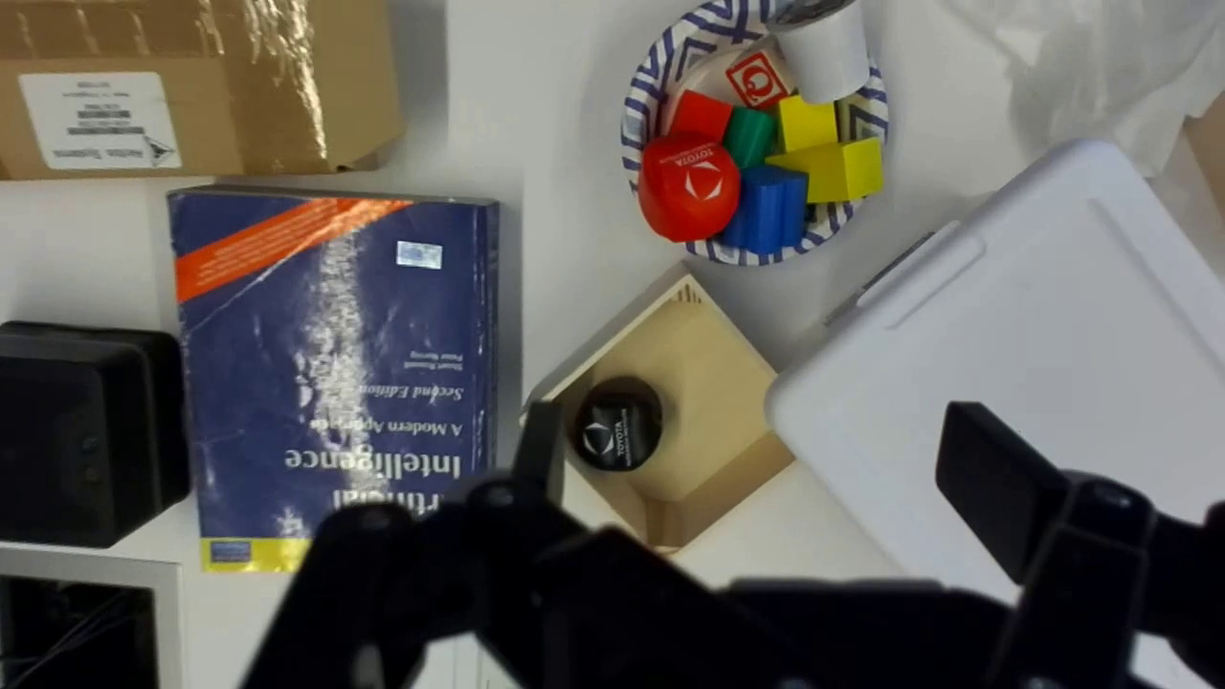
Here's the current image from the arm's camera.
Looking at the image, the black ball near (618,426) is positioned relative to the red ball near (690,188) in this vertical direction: down.
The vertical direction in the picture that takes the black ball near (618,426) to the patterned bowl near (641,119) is up.
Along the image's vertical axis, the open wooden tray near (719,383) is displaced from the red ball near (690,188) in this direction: down.
